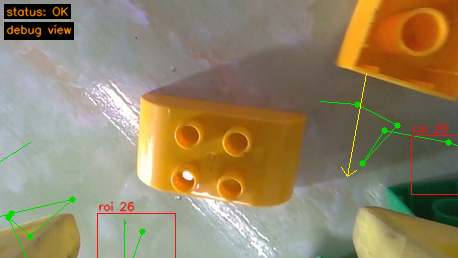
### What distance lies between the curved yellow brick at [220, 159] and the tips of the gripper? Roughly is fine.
Around 2 cm

